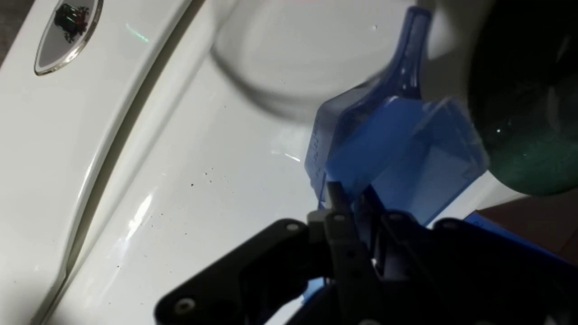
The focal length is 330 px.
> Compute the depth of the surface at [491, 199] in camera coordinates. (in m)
0.335 metres
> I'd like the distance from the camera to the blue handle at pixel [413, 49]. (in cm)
26.2 centimetres
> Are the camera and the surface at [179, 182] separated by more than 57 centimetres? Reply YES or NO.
NO
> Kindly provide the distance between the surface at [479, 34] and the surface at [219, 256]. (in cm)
28.3 centimetres
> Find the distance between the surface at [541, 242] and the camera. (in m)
0.368 metres
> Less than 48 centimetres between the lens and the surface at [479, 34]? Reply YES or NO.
YES
